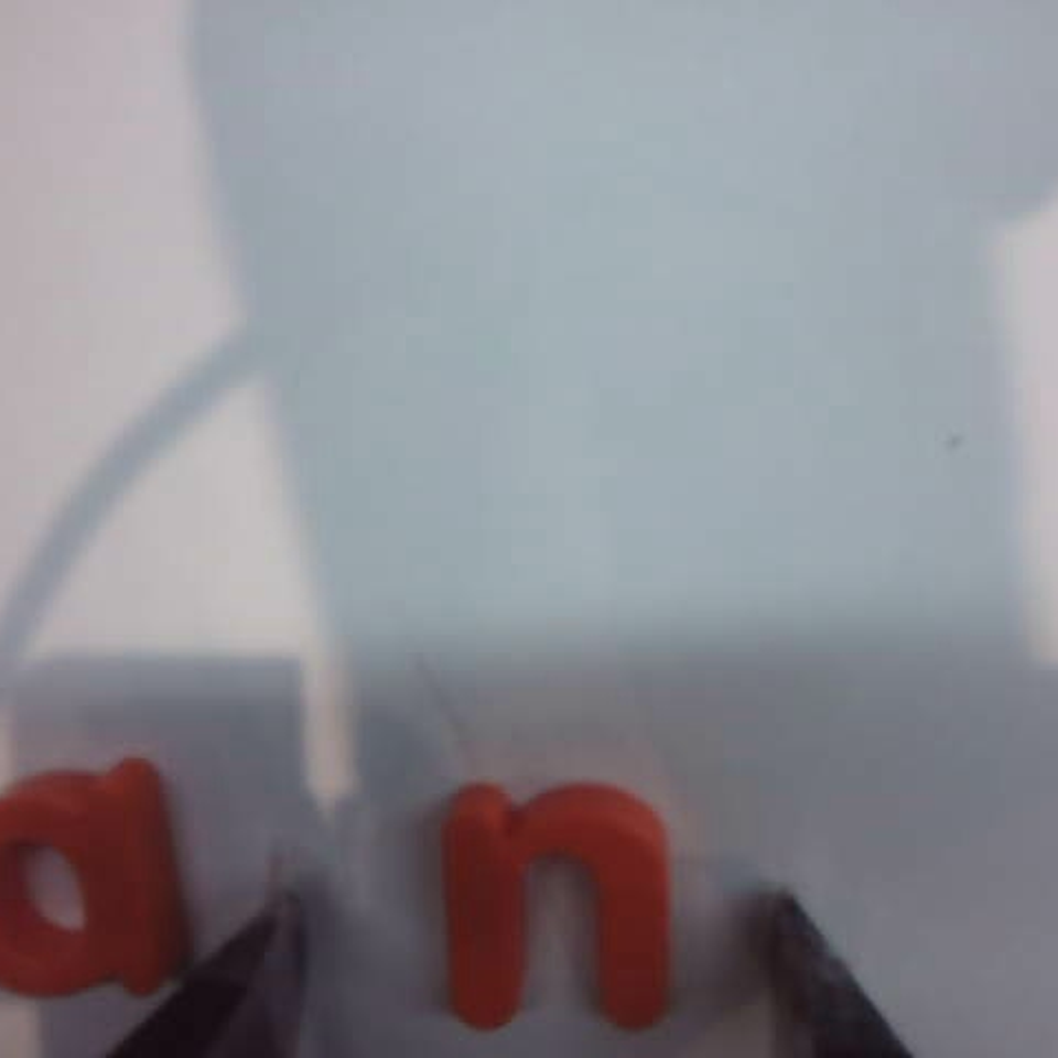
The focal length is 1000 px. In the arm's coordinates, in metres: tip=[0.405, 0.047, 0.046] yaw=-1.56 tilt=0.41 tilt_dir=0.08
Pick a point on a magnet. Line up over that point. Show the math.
Magnet: pixel (67, 884)
Spot straight below the gripper: (536, 916)
Error right in the image ≈ -0.046 m
Error up in the image ≈ 0.000 m
Image right, in the arm's axes = (cos(yaw), sin(yaw)) = (cos(-1.56), sin(-1.56)) = (0.011, -1.000)
Image up, in the arm's axes = (-sin(yaw), cos(yaw)) = (1.000, 0.011)
Move = error right · image right + error up · image up = -0.046 · (0.011, -1.000) + 0.000 · (1.000, 0.011) = (-0.001, 0.046) m
Target = tip + move = (0.405, 0.047) + (-0.001, 0.046) = (0.404, 0.093) m
Distance to move = √((-0.001)² + 0.046²) = 0.046 m
Lined up before the move (within 0.02 m)? 0.046 ≥ 0.02, so no
